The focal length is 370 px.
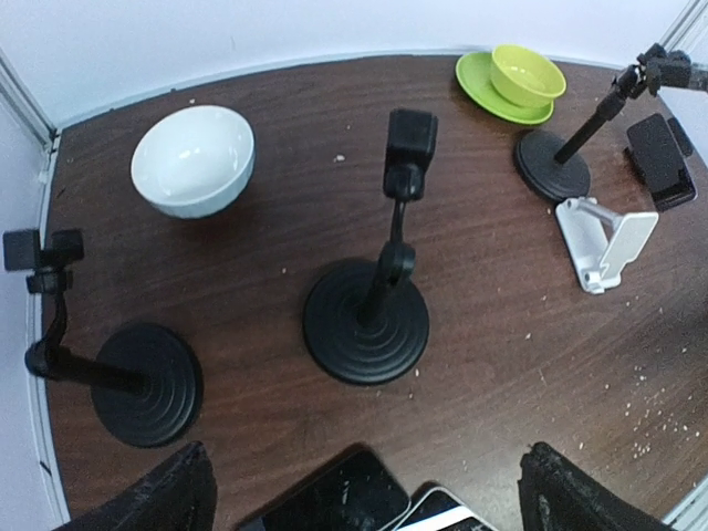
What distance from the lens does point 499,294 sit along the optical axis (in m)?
0.356

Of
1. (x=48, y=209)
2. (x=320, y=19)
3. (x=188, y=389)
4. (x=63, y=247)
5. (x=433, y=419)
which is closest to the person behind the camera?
(x=63, y=247)

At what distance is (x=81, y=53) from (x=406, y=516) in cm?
62.5

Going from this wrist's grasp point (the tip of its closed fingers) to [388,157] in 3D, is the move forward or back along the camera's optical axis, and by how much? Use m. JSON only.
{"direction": "forward", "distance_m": 0.116}

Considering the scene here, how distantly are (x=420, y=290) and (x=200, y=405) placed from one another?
0.226m

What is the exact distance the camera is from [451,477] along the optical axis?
0.291 meters

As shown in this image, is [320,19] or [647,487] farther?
[320,19]

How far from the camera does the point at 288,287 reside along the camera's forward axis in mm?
336

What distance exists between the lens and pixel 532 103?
0.425 meters

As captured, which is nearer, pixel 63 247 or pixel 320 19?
pixel 63 247

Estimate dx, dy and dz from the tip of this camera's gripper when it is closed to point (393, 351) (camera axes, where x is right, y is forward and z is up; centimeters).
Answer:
(2.4, 21.5, -1.0)

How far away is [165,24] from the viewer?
0.341 meters

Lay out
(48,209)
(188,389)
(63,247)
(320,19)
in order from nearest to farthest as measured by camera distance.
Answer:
1. (63,247)
2. (188,389)
3. (48,209)
4. (320,19)

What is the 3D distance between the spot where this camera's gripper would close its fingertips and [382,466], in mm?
216

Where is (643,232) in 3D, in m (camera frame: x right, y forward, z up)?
(0.295, 0.316, 0.046)

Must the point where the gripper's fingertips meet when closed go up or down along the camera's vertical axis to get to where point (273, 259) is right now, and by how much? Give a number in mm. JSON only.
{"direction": "up", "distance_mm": 69}

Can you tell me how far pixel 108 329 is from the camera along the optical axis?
0.300m

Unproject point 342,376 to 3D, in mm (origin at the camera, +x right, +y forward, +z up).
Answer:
(-18, 300, -82)

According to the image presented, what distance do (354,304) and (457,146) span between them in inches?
9.40

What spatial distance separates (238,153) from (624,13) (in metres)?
0.732

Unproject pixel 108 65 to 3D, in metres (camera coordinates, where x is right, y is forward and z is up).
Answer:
(-0.334, 0.356, 0.277)

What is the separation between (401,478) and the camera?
0.287 metres

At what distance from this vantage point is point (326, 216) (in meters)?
0.366

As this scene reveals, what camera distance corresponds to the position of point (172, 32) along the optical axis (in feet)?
1.165

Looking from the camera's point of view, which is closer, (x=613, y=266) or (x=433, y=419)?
(x=433, y=419)

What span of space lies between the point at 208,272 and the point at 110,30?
1.110ft

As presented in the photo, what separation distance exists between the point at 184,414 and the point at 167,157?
243mm
